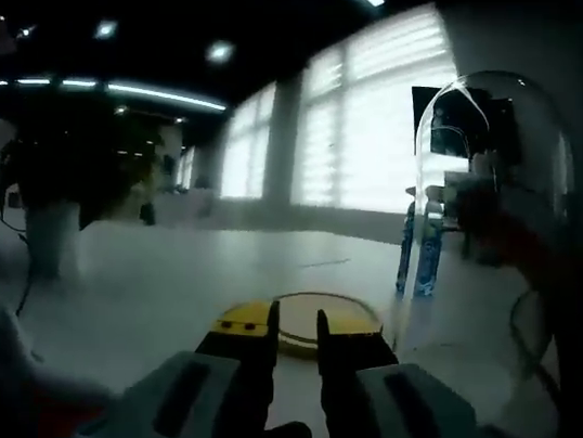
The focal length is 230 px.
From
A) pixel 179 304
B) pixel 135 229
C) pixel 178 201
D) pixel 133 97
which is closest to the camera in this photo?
pixel 179 304

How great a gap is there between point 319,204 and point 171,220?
1365 millimetres

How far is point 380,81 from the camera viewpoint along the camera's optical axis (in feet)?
5.31

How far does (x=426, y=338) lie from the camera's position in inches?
8.85

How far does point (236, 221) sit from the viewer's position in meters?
3.54

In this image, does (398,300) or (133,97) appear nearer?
(398,300)

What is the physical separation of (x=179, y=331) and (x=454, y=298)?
462 millimetres

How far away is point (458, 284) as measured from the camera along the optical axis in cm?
42.1

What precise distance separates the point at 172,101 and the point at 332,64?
297.2 centimetres

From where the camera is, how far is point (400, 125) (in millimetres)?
1503

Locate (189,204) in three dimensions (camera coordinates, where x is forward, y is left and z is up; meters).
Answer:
(1.446, 0.697, 0.091)

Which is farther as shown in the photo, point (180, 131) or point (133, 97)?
point (180, 131)

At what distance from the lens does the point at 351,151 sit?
189.2cm

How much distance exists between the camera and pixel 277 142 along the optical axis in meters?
2.81

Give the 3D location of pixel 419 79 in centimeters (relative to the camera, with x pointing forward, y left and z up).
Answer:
(132.0, -98.7, 106.6)

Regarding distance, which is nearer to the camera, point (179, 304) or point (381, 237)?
point (179, 304)

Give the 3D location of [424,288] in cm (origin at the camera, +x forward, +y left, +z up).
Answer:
(37.3, -25.3, -13.9)

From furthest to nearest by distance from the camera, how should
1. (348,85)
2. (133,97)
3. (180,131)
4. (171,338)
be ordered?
(180,131), (133,97), (348,85), (171,338)

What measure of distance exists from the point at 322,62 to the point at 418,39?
4.118 ft

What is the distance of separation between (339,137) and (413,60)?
101.0cm

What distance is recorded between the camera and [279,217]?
266.5 cm

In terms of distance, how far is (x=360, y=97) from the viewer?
1.81 m

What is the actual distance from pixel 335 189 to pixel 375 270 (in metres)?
1.52
